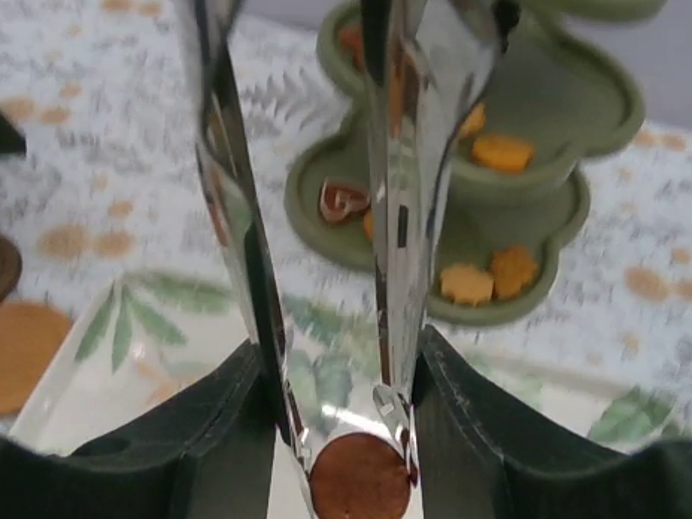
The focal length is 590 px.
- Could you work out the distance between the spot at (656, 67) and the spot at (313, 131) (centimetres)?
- About 36.7 centimetres
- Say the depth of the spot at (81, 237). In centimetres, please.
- About 48.5 centimetres
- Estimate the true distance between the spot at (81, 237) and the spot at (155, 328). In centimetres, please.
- About 11.5 centimetres
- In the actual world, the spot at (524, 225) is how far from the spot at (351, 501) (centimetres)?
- About 43.5 centimetres
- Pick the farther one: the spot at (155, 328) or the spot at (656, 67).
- The spot at (656, 67)
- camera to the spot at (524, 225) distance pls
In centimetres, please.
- About 52.5 centimetres
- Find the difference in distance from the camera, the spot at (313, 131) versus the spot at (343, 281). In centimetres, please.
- About 10.4 centimetres
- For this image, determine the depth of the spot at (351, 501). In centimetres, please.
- About 12.9 centimetres
